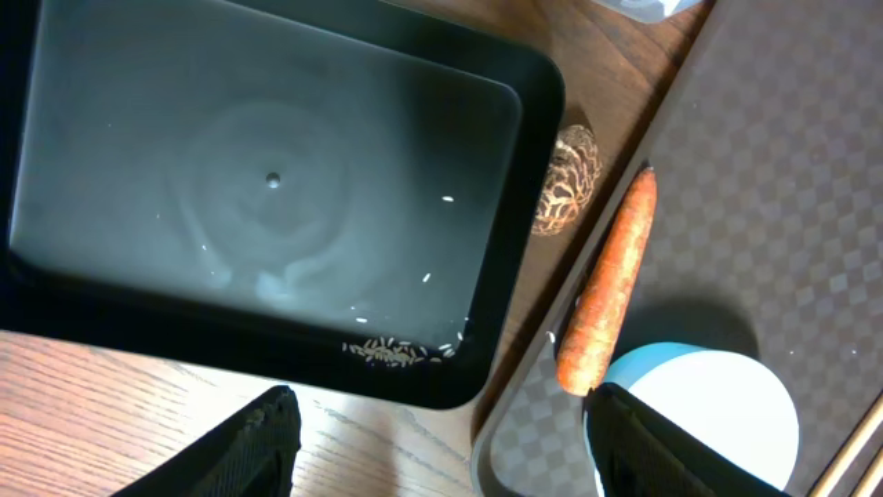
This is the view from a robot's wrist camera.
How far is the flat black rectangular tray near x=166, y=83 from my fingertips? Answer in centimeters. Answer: 23.1 centimeters from the fingertips.
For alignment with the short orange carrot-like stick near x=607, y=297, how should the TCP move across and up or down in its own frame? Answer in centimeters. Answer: Go 9.3 centimeters right and 6.4 centimeters down.
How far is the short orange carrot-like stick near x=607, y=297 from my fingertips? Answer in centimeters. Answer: 18.4 centimeters from the fingertips.
